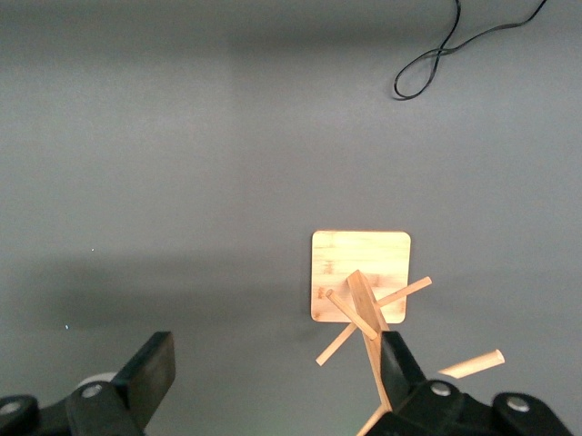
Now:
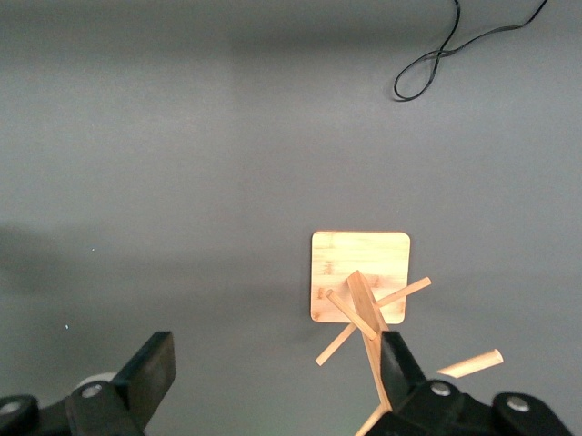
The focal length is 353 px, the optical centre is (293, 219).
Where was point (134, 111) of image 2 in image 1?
[133, 110]
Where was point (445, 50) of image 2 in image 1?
[445, 48]
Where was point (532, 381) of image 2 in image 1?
[533, 381]
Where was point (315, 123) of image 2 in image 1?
[314, 122]
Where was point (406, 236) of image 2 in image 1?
[407, 235]
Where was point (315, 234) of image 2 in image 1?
[315, 234]
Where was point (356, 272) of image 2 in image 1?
[357, 271]
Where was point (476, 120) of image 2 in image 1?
[476, 118]
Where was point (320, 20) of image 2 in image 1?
[320, 19]
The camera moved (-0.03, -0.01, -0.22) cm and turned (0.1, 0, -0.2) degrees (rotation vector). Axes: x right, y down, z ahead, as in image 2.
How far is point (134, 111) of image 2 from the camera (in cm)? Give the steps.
Same point in image 1: (133, 110)
Lens distortion: small
Without the rotation = (133, 110) rotated by (-0.1, 0, 0.2) degrees = (133, 110)
Parallax in x = 133 - 134 = -1 px, too small to triangulate
Estimated depth ≈ 56.3 cm
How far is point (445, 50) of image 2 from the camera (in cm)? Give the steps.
Same point in image 1: (445, 48)
Lens distortion: small
Without the rotation = (445, 48) rotated by (-0.1, 0, 0.2) degrees = (445, 49)
Parallax in y = 49 - 50 = -1 px, too small to triangulate
Estimated depth ≈ 52.7 cm
